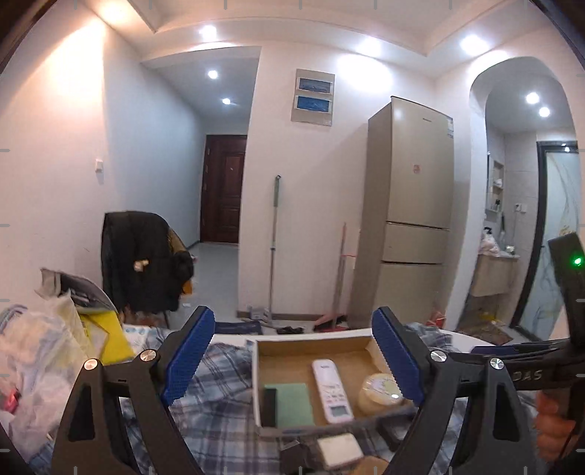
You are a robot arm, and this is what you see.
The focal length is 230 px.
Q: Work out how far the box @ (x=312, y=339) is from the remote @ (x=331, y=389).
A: 10.9 cm
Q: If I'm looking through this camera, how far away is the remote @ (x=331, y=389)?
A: 30.5 cm
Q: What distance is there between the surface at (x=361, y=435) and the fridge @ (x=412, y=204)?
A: 132.7 cm
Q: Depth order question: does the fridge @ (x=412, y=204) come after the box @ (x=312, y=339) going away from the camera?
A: yes
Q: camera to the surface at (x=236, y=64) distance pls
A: 186.3 cm
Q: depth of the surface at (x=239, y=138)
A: 403.2 cm
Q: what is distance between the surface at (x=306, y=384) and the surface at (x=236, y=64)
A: 268.3 cm
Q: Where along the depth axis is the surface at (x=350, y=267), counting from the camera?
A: 182.7 cm
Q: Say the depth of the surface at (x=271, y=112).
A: 159.0 cm
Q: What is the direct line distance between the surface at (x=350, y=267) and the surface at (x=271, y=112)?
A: 140.6 cm
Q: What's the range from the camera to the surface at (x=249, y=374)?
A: 34.1 cm
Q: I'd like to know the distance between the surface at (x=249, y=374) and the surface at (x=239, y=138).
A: 438.4 cm
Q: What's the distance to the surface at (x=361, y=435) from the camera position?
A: 22.4 cm
